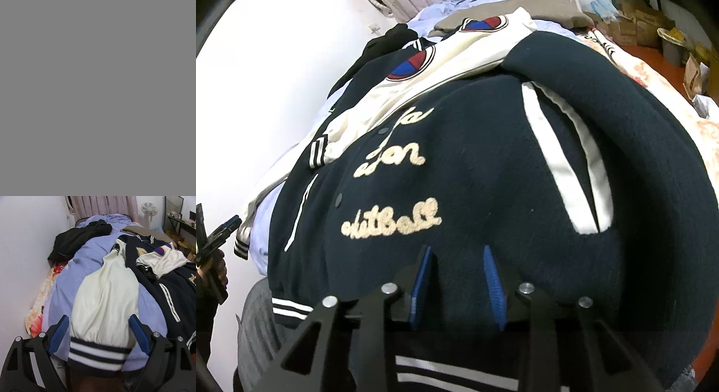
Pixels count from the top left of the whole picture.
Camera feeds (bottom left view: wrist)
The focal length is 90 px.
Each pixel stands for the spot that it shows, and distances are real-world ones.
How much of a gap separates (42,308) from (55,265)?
0.43m

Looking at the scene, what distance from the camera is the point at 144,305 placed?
0.17 m

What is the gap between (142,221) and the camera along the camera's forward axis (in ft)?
4.36

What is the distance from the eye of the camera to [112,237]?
48.5 centimetres

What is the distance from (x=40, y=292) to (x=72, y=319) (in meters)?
0.43

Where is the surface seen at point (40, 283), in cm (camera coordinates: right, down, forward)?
(-34.7, -6.1, 47.9)

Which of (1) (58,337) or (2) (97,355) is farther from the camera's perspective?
(2) (97,355)

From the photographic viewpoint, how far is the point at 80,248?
444 mm

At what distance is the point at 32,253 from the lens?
1.341 feet

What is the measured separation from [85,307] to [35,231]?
63.5 centimetres

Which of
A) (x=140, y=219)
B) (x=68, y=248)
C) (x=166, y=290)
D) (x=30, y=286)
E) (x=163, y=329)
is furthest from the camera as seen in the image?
(x=140, y=219)

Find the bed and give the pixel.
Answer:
(93, 259)

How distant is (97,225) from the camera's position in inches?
22.02

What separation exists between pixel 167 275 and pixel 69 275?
1.258ft

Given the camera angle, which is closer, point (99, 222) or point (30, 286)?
point (30, 286)

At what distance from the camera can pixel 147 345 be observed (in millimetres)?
61

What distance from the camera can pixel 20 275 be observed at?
32.4 centimetres

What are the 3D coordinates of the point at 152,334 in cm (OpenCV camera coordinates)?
(5.0, 3.8, 6.9)
